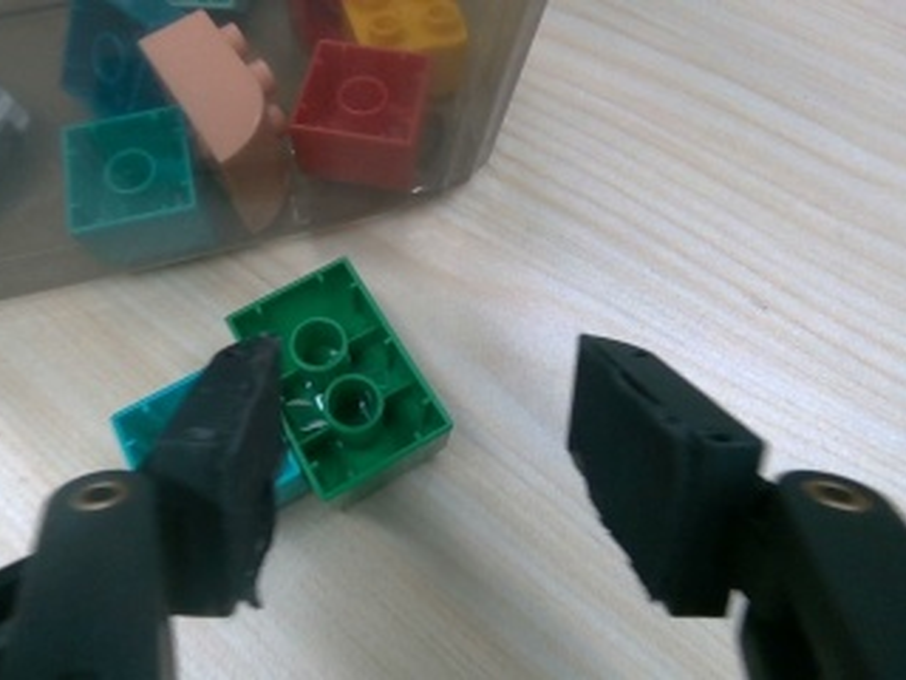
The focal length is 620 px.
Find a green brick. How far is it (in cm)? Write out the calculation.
Pixel: (360, 409)
Endpoints: (295, 284), (391, 474)
Apparent span = sqrt((391 - 295)**2 + (474 - 284)**2) = 213 px
True span ~ 4.8 cm
Depth = focal length * true span / apparent span = 620 * 4.8 / 213 = 14.0 cm
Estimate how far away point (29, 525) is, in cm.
14.7
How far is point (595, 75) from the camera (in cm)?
19.8
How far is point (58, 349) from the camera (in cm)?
16.6
